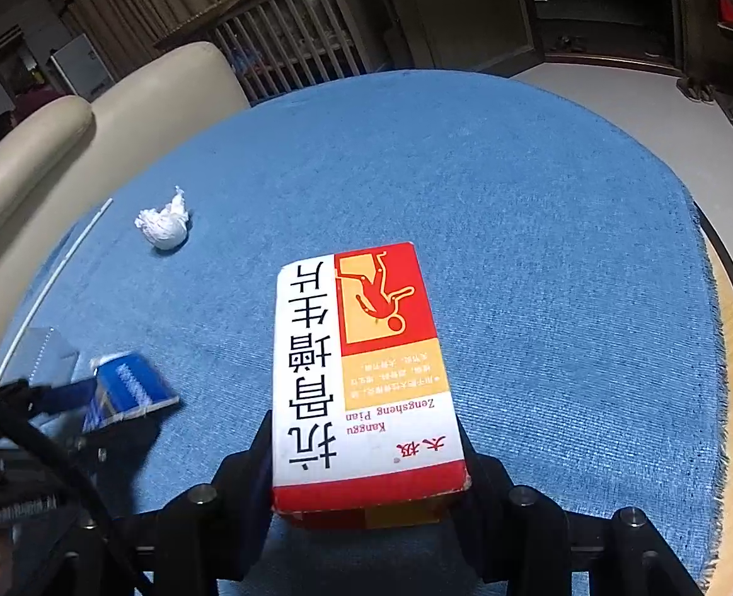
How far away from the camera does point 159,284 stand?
304 mm

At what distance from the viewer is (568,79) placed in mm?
1606

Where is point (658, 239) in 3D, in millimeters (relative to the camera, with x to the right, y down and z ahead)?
(160, -34, 167)

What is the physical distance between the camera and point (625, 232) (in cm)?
17.8

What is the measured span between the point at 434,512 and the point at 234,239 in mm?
266

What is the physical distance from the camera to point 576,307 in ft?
0.53

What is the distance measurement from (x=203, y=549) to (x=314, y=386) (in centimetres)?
5.3

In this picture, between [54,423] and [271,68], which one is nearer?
[54,423]

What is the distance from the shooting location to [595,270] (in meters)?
0.17

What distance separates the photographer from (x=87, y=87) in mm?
2853

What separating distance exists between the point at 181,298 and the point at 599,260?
282mm

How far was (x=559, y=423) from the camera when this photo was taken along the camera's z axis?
132mm

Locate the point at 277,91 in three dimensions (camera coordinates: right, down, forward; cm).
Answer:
(-52.6, -124.2, 204.6)

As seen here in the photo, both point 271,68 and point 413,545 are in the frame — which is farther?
point 271,68

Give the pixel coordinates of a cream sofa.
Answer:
[36,176]

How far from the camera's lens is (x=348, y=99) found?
0.43 meters

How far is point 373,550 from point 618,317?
0.476ft

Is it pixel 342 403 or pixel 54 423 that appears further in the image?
pixel 54 423
